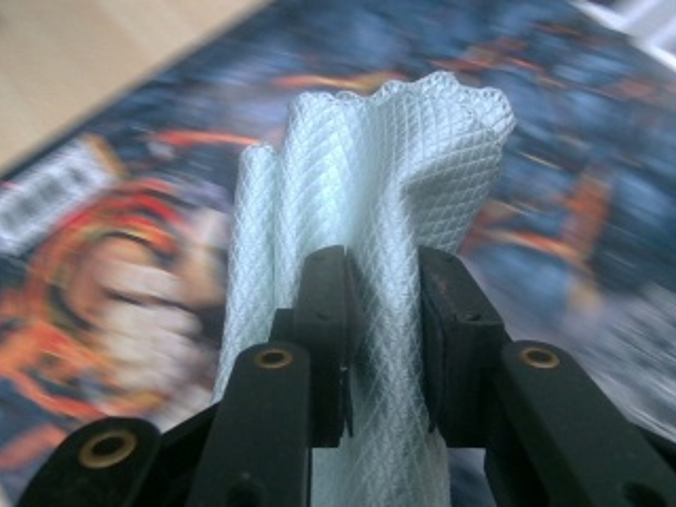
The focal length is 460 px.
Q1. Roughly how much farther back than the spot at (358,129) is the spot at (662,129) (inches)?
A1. 0.9

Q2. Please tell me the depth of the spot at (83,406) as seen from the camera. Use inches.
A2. 4.4

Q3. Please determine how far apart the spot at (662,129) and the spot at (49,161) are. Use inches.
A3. 7.0

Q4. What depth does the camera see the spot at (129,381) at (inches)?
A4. 4.4

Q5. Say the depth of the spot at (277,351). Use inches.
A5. 2.7

